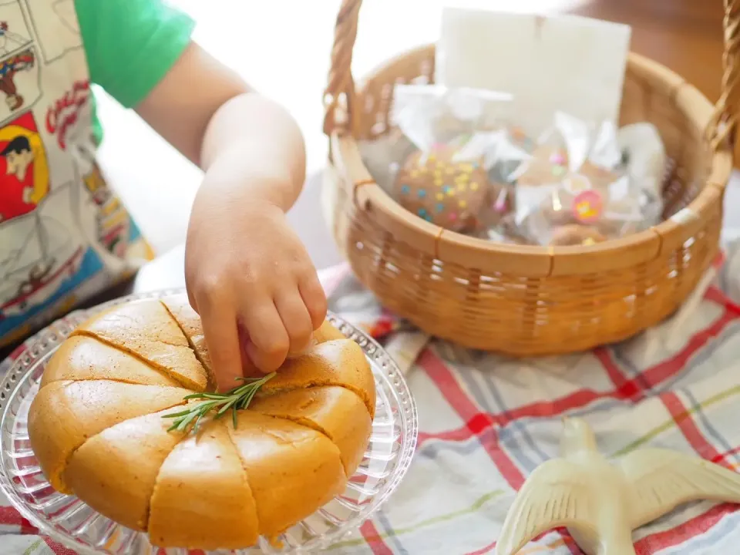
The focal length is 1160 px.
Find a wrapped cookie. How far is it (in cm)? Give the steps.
Pixel: (451, 157)
Opposite edges: (435, 86), (466, 233)
Apparent span = sqrt((466 - 435)^2 + (233 - 86)^2) = 150 px
Physical span: about 8.1 cm
Distance = focal length * physical span / apparent span = 1160 * 8.1 / 150 = 62.6 cm
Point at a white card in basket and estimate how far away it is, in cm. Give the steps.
Pixel: (536, 62)
Opposite edges: (438, 44), (623, 79)
Apparent span = sqrt((623 - 438)^2 + (79 - 44)^2) = 188 px
Physical span: about 10.8 cm
Distance = focal length * physical span / apparent span = 1160 * 10.8 / 188 = 66.6 cm
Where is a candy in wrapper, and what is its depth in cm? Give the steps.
Pixel: (581, 187)
Opposite edges: (515, 173), (660, 206)
Apparent span = sqrt((660 - 515)^2 + (206 - 173)^2) = 149 px
Physical span: about 7.8 cm
Distance = focal length * physical span / apparent span = 1160 * 7.8 / 149 = 60.7 cm
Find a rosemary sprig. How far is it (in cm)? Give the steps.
Pixel: (217, 404)
Opposite edges: (167, 429), (274, 375)
Apparent span = sqrt((274 - 167)^2 + (429 - 375)^2) = 120 px
Physical span: about 4.7 cm
Distance = focal length * physical span / apparent span = 1160 * 4.7 / 120 = 45.4 cm
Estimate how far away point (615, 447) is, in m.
0.54
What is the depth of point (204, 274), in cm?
45.7
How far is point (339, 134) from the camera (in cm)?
60.1
